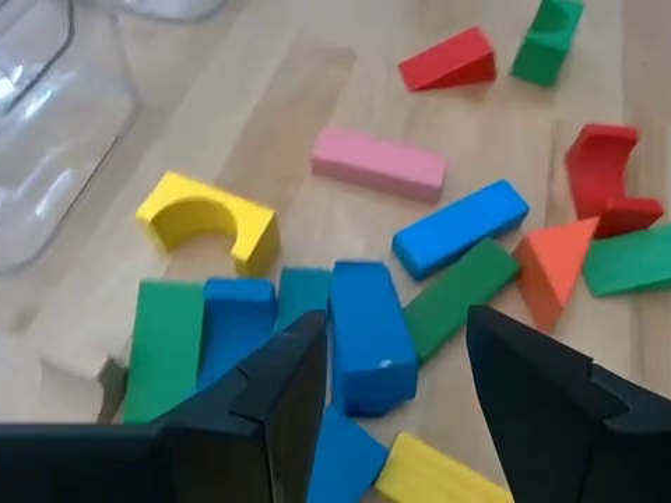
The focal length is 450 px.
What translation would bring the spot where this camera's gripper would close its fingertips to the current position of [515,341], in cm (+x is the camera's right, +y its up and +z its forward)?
(1.9, 0.4, -2.7)

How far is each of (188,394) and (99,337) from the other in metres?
0.056

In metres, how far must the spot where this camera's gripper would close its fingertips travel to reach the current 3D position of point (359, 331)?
0.076

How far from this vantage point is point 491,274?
0.219m

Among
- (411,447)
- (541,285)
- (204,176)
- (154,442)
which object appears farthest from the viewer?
(204,176)

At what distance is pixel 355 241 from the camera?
241 millimetres

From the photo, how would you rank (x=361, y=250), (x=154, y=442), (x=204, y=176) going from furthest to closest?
(x=204, y=176) → (x=361, y=250) → (x=154, y=442)

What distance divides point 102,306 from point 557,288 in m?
0.212

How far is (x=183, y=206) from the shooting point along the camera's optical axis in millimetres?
221

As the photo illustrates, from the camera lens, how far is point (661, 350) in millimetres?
214

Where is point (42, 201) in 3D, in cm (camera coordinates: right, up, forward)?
(-15.6, 2.6, 24.6)

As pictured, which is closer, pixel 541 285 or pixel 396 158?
pixel 541 285

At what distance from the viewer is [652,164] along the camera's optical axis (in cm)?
27.3

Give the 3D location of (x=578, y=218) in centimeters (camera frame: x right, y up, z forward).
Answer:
(13.8, 1.9, 25.1)

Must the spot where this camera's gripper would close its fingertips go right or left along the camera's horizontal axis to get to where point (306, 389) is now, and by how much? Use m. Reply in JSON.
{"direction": "left", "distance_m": 0.019}

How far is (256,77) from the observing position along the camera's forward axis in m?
0.300

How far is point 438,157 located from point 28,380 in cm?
22.8

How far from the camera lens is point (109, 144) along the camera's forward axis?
267 mm

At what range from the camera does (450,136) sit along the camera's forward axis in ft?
0.918

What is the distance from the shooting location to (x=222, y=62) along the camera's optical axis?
0.307 meters

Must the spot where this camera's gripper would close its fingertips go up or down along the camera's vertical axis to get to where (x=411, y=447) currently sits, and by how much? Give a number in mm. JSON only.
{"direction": "down", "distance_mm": 58}

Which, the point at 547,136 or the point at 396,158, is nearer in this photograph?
the point at 396,158

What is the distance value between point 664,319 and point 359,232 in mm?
162

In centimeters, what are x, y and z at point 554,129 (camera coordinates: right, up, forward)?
(14.1, 7.9, 28.5)

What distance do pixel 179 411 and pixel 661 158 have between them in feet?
1.053

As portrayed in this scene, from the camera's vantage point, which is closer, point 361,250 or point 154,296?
point 154,296

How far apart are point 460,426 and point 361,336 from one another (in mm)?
63
